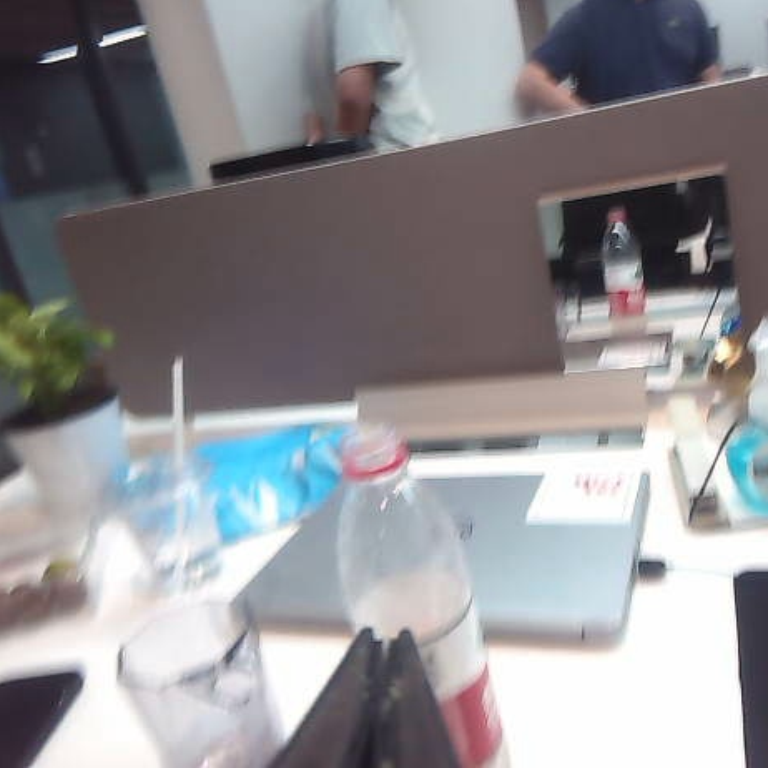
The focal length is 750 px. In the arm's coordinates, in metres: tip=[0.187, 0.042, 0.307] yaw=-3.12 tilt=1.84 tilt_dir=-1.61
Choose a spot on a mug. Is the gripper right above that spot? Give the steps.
Mug: at (201, 687)
Spot straight below the gripper: below the picture
Offset right in the picture ≈ -0.168 m
Offset up in the picture ≈ 0.263 m
Picture right, in the arm's axes = (cos(yaw), sin(yaw)) = (cos(-3.12), sin(-3.12)) = (-1.000, -0.022)
Picture up, in the arm's axes = (-sin(yaw), cos(yaw)) = (0.022, -1.000)
Move = offset right · picture right + offset up · picture up = -0.168 · (-1.000, -0.022) + 0.263 · (0.022, -1.000) = (0.174, -0.259) m
Goal = tip + move = (0.187, 0.042) + (0.174, -0.259) = (0.361, -0.217) m
Length of the move = √(0.174² + (-0.259)²) = 0.312 m
Lined up (within 0.02 m)? 0.312 ≥ 0.02, so no
